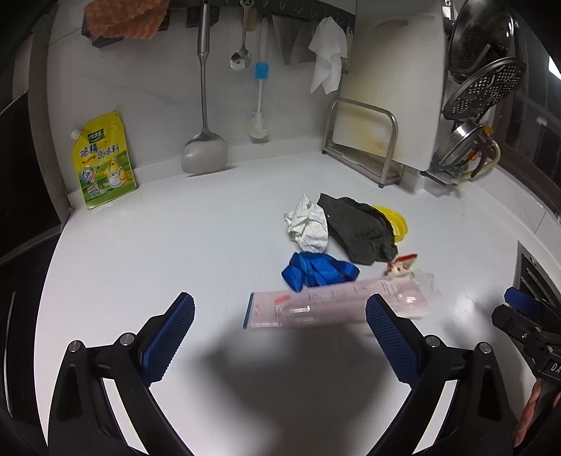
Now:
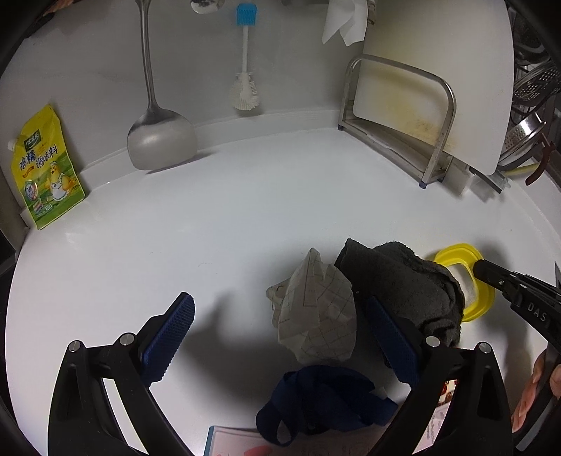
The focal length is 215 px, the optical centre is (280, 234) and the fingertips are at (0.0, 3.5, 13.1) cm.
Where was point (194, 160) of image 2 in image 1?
[222, 170]
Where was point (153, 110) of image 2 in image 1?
[205, 131]
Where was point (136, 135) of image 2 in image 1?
[191, 147]
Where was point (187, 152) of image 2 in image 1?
[220, 163]
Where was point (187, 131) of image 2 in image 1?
[224, 148]
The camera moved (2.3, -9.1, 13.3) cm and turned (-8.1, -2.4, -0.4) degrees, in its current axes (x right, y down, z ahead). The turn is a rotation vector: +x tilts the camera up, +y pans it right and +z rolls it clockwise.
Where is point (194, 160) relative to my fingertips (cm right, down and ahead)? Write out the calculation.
In image 1: (222, 170)
Lens distortion: too large to triangulate
Depth ≈ 28.9 cm
Right of the camera ≈ -12.9 cm
Down from the camera ≈ -11.1 cm
From the fingertips = (right, down, depth) − fingertips = (-12.9, -11.1, 28.9) − (0.0, 3.5, 13.1) = (-12.9, -14.6, 15.8) cm
Would closing now pinch that exact spot? no
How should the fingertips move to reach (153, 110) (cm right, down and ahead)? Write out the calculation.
In image 1: (205, 131)
Lens distortion: too large to triangulate
Depth ≈ 18.2 cm
Right of the camera ≈ -14.5 cm
Down from the camera ≈ -14.1 cm
From the fingertips = (right, down, depth) − fingertips = (-14.5, -14.1, 18.2) − (0.0, 3.5, 13.1) = (-14.5, -17.6, 5.1) cm
Would closing now pinch that exact spot? no
